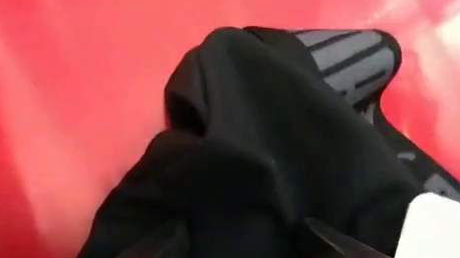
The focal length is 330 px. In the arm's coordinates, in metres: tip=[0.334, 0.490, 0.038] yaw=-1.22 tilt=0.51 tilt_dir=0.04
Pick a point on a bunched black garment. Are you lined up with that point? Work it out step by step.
Bunched black garment: pixel (268, 175)
Where the gripper would land: (241, 234)
Gap right in the picture ≈ 0.007 m
Gap up in the picture ≈ 0.018 m
Picture right, in the arm's axes = (cos(yaw), sin(yaw)) = (cos(-1.22), sin(-1.22)) = (0.344, -0.939)
Picture up, in the arm's axes = (-sin(yaw), cos(yaw)) = (0.939, 0.344)
Move = gap right · picture right + gap up · picture up = 0.007 · (0.344, -0.939) + 0.018 · (0.939, 0.344) = (0.019, 0.000) m
Goal = tip + move = (0.334, 0.490) + (0.019, 0.000) = (0.353, 0.490) m
Distance to move = √(0.019² + 0.000²) = 0.019 m
Lined up (within 0.02 m)? 0.019 < 0.02, so yes
